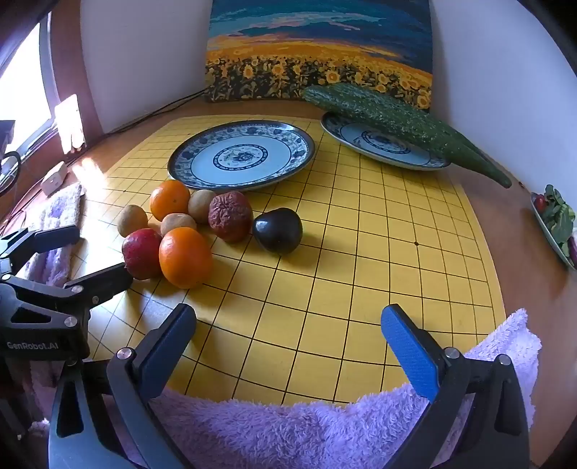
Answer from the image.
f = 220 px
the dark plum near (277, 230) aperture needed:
2.8 centimeters
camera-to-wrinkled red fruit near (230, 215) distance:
12.8 centimeters
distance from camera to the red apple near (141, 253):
10.8 centimeters
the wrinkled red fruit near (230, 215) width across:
2.8 centimeters
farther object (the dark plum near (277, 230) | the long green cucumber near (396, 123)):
The long green cucumber
